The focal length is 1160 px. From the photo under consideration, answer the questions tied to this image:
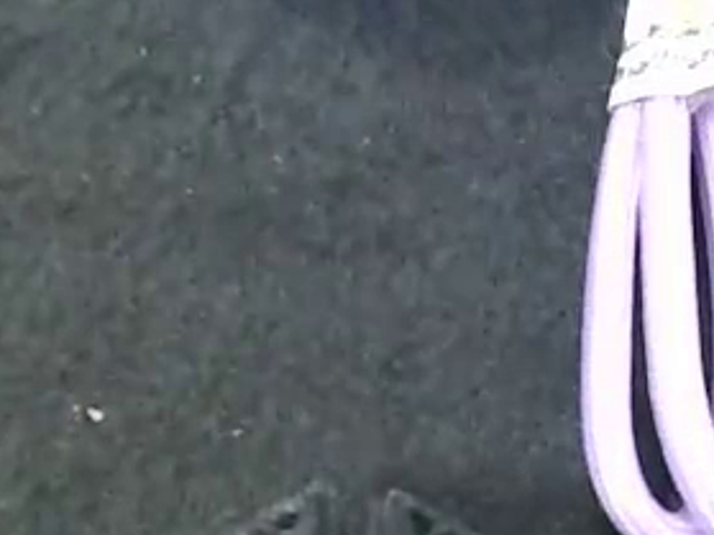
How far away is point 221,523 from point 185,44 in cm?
6.1

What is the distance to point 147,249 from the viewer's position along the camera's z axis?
0.490ft

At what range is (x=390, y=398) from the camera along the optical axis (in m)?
0.15

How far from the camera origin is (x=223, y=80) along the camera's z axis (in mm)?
153

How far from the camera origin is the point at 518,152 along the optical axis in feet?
0.51

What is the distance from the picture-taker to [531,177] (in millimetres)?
154

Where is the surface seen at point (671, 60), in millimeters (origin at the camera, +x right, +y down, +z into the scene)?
(39, -26, 145)

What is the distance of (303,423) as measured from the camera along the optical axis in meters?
0.15

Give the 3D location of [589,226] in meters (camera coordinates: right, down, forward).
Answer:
(0.031, -0.005, 0.154)

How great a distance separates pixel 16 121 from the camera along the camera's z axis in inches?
5.93

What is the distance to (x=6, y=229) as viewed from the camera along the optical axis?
0.487 feet

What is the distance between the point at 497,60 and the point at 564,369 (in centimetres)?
4.2

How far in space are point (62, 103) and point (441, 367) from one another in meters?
0.06

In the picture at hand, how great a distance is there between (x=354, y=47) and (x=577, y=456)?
0.200 feet

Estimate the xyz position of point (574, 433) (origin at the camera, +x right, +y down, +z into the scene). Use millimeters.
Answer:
(29, 22, 150)

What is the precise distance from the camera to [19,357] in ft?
0.48

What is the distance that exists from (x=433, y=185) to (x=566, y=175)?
0.059 feet
